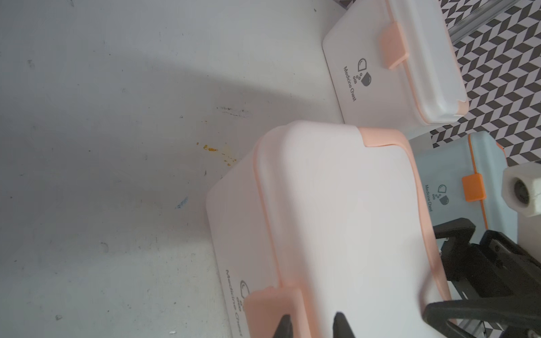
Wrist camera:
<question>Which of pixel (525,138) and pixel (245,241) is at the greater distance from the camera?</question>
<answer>Pixel (525,138)</answer>
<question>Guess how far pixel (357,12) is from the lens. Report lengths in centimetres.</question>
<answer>Around 35.2 cm</answer>
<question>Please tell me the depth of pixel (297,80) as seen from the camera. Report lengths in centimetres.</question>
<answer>Around 38.8 cm</answer>
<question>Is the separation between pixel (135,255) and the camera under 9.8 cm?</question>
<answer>No</answer>
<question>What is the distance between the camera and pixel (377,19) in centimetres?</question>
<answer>Around 32.3 cm</answer>
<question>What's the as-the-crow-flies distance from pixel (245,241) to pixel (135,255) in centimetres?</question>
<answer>Around 11.2 cm</answer>
